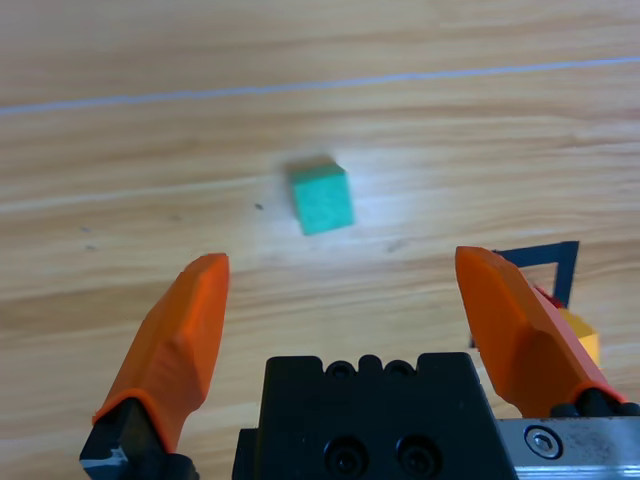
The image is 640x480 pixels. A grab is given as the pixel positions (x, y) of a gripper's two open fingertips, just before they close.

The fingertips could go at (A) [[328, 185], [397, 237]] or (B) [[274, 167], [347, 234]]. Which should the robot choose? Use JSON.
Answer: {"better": "B", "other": "finger_hits_object"}

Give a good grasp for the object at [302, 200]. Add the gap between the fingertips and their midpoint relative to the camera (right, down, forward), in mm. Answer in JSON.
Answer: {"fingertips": [[281, 204], [357, 186]], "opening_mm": 62, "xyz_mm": [0, -38, 311]}

